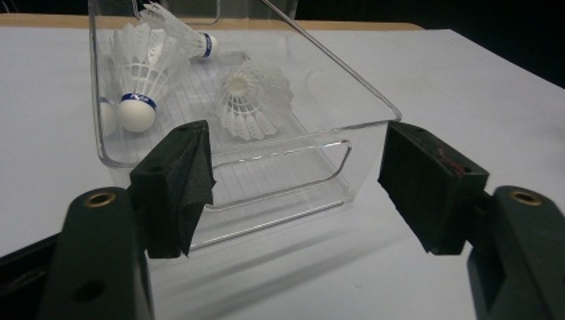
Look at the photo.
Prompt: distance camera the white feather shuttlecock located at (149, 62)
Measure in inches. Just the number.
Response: 8.8

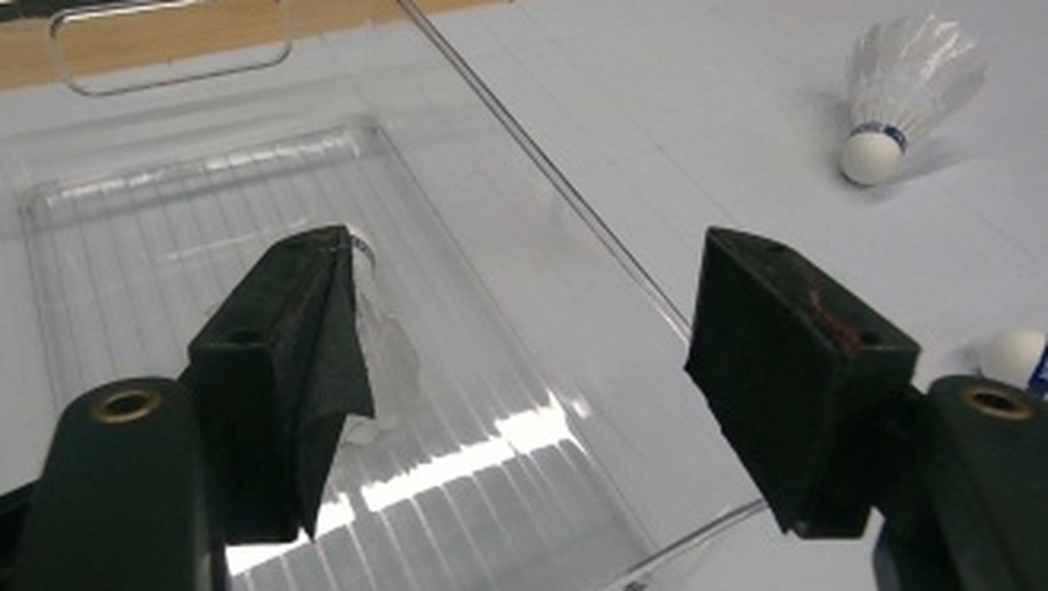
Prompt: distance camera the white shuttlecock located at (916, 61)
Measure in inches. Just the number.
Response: 13.0

